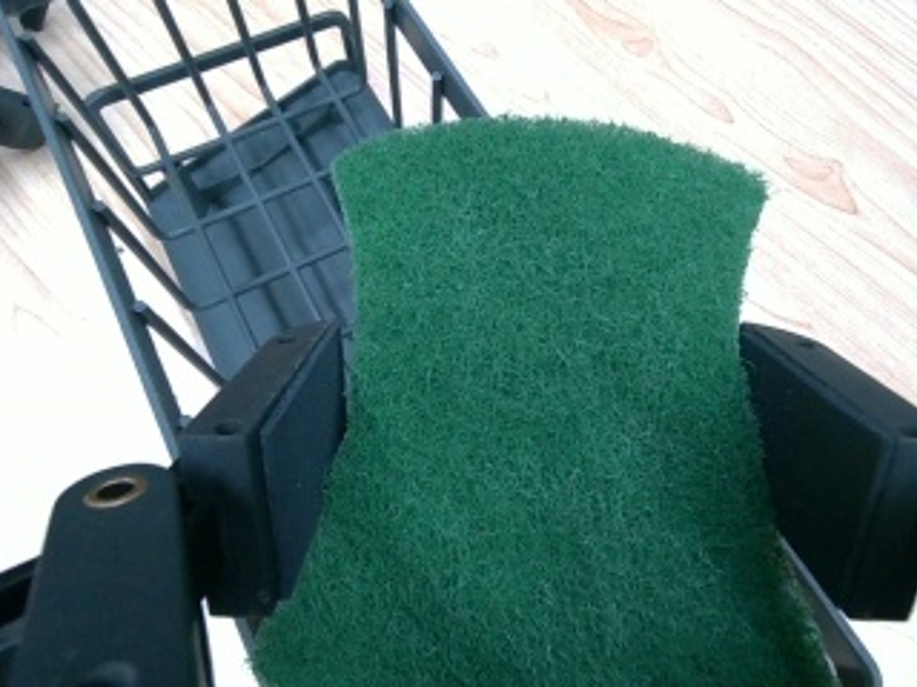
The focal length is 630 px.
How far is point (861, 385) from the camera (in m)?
0.07
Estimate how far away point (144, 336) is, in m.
0.12
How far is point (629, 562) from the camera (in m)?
0.08
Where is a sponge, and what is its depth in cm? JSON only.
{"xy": [548, 551], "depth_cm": 7.6}
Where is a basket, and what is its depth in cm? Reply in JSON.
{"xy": [207, 101], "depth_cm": 20.5}
